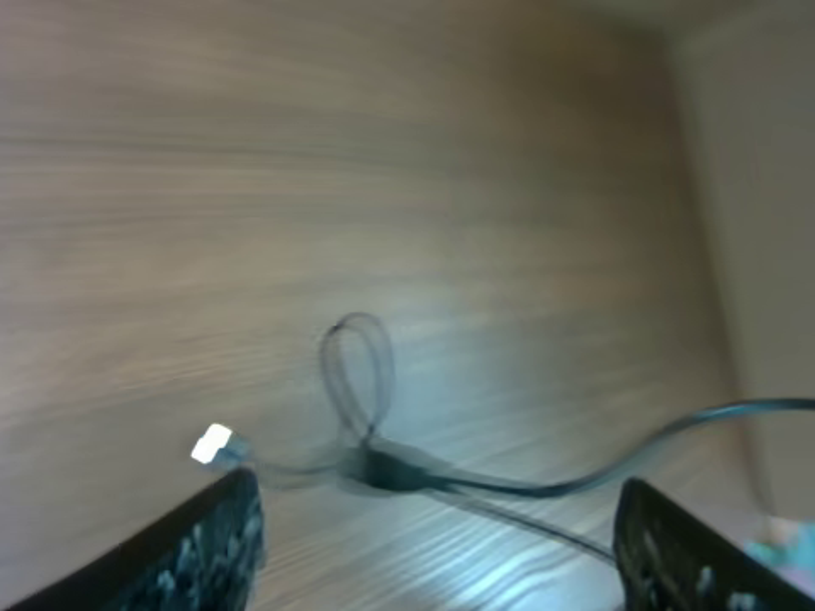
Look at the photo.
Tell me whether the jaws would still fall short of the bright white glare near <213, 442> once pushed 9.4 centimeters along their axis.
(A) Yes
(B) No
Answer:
(A) Yes
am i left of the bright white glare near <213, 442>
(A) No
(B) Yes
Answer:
(A) No
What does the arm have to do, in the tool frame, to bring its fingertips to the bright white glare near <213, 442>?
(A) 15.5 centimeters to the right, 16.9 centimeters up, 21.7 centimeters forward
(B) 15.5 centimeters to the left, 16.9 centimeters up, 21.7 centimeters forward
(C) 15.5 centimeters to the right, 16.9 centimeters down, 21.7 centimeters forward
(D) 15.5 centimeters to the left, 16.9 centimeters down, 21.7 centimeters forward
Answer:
(D) 15.5 centimeters to the left, 16.9 centimeters down, 21.7 centimeters forward
